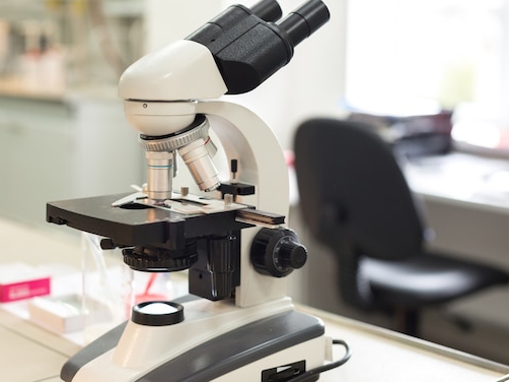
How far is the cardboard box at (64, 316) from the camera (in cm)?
134.1
